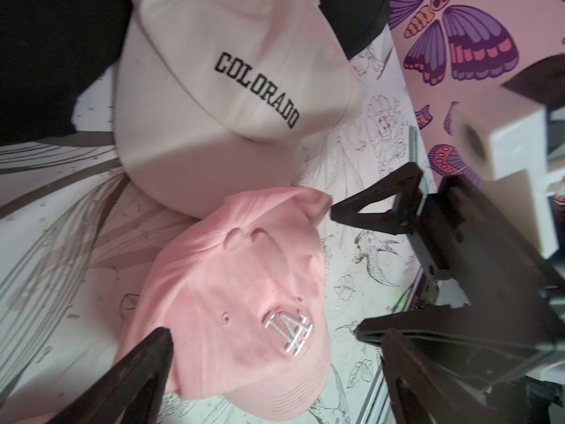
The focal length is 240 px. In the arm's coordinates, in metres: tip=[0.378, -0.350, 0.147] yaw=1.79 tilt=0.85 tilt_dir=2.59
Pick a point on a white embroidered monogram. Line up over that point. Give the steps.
White embroidered monogram: pixel (295, 333)
Going straight down, the gripper lands at: (203, 299)
Offset right in the picture ≈ 0.080 m
Offset up in the picture ≈ -0.038 m
Picture right, in the arm's axes = (cos(yaw), sin(yaw)) = (cos(1.79), sin(1.79)) = (-0.217, 0.976)
Picture up, in the arm's axes = (-sin(yaw), cos(yaw)) = (-0.976, -0.217)
Move = offset right · picture right + offset up · picture up = 0.080 · (-0.217, 0.976) + (-0.038) · (-0.976, -0.217) = (0.020, 0.086) m
Target = tip + move = (0.378, -0.350) + (0.020, 0.086) = (0.398, -0.264) m
Distance to move = √(0.020² + 0.086²) = 0.088 m
Lined up before moving (within 0.02 m)? 0.088 ≥ 0.02, so no
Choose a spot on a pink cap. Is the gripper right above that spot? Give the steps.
Pink cap: pixel (234, 289)
Going straight down, the gripper lands at: (203, 299)
Offset right in the picture ≈ 0.027 m
Offset up in the picture ≈ 0.001 m
Picture right, in the arm's axes = (cos(yaw), sin(yaw)) = (cos(1.79), sin(1.79)) = (-0.217, 0.976)
Picture up, in the arm's axes = (-sin(yaw), cos(yaw)) = (-0.976, -0.217)
Move = offset right · picture right + offset up · picture up = 0.027 · (-0.217, 0.976) + 0.001 · (-0.976, -0.217) = (-0.007, 0.026) m
Target = tip + move = (0.378, -0.350) + (-0.007, 0.026) = (0.371, -0.324) m
Distance to move = √((-0.007)² + 0.026²) = 0.027 m
Lined up (within 0.02 m)? 0.027 ≥ 0.02, so no
